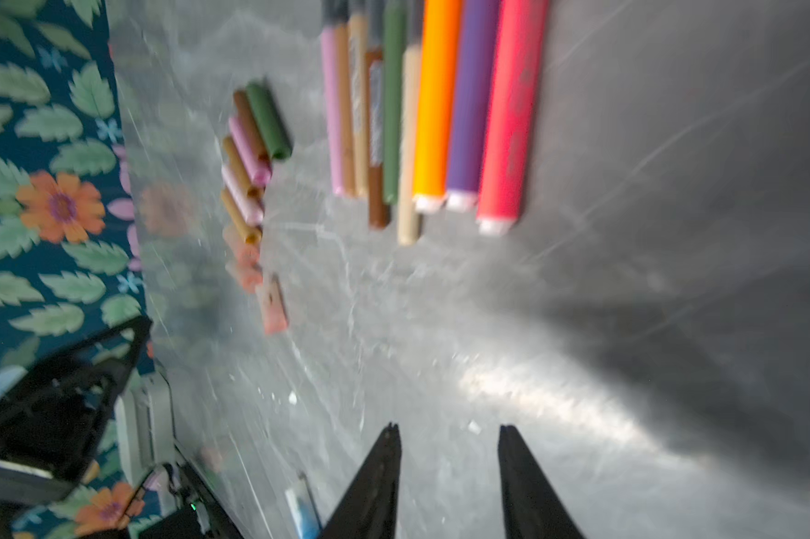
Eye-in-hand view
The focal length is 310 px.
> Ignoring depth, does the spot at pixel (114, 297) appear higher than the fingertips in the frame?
Yes.
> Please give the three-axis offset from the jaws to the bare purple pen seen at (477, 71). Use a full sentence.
To bring the fingertips to the bare purple pen seen at (477, 71), the gripper must move 1.3 cm to the right, 9.6 cm up and 7.1 cm forward.
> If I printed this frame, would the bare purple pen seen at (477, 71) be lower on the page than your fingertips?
No.
